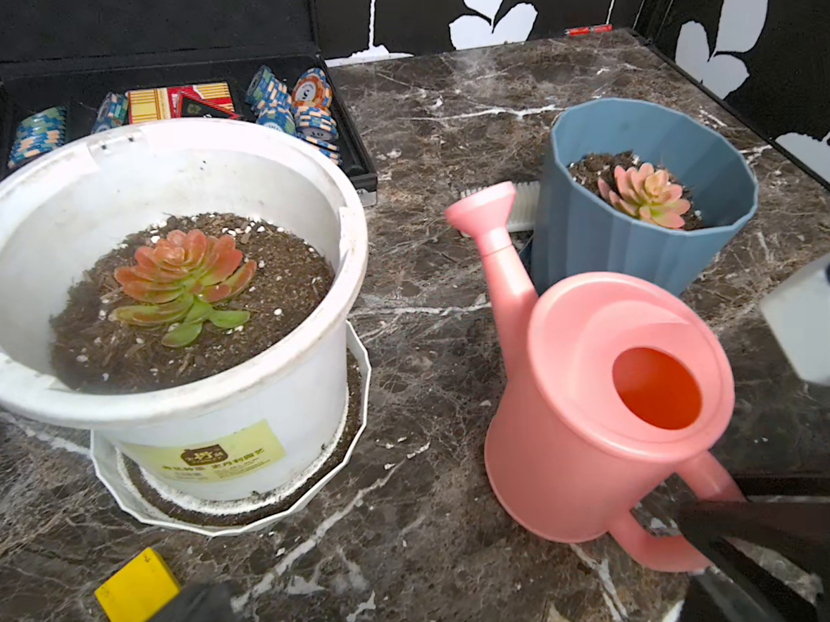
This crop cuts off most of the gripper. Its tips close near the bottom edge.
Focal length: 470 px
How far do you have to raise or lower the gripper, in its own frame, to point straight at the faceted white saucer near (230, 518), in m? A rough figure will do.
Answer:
Move the gripper 0.12 m down.
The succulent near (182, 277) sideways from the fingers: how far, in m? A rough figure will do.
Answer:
Maybe 0.13 m to the left.
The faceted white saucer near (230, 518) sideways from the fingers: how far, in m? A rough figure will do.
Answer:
Maybe 0.13 m to the left.
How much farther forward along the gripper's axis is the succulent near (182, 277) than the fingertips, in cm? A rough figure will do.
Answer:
Around 15 cm forward.
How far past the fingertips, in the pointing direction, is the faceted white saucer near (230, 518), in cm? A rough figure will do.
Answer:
The faceted white saucer near (230, 518): 14 cm.
